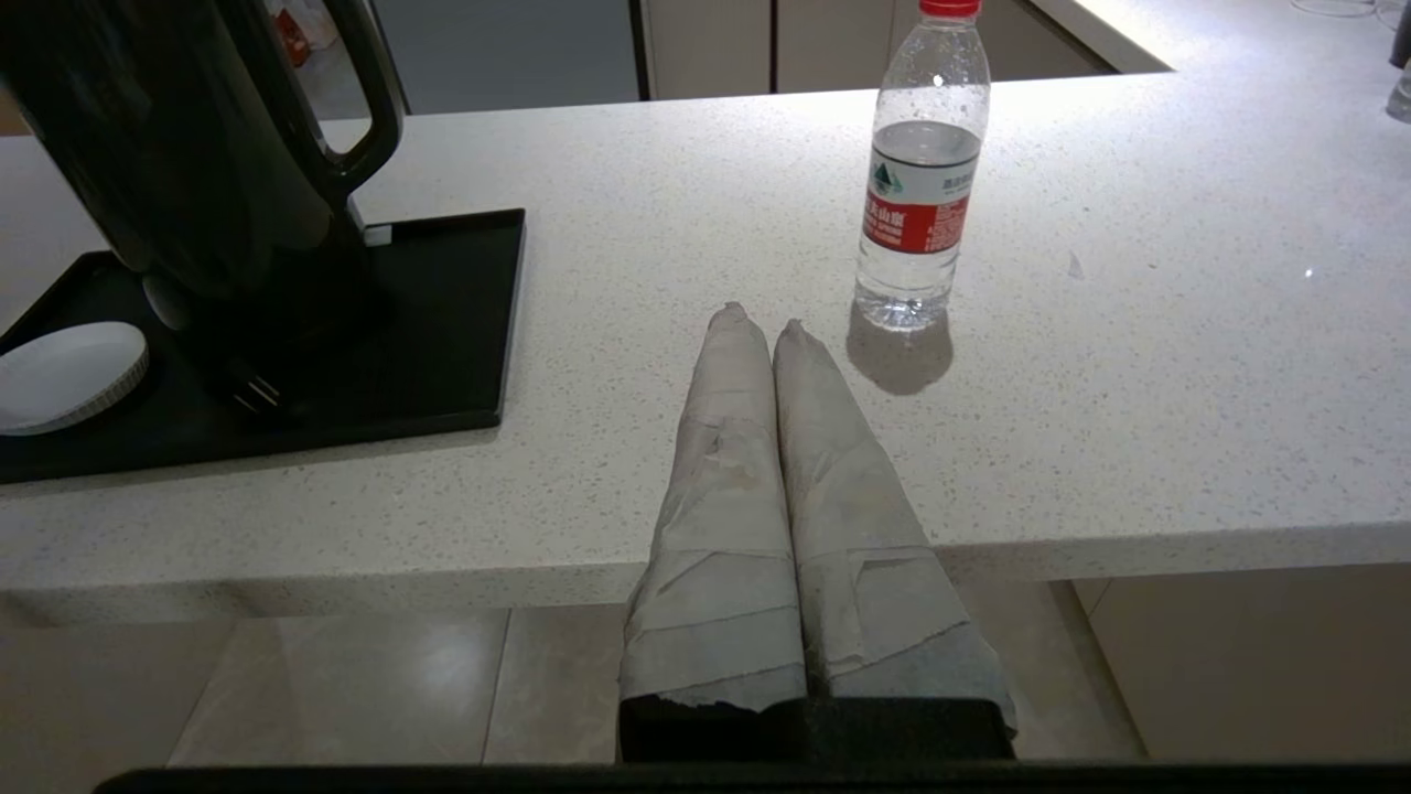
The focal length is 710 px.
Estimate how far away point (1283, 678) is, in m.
0.750
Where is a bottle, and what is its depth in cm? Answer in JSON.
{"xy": [933, 100], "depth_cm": 37.3}
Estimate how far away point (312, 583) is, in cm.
35.5
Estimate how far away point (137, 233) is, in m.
0.402
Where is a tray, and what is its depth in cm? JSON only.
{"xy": [409, 382], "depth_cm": 44.9}
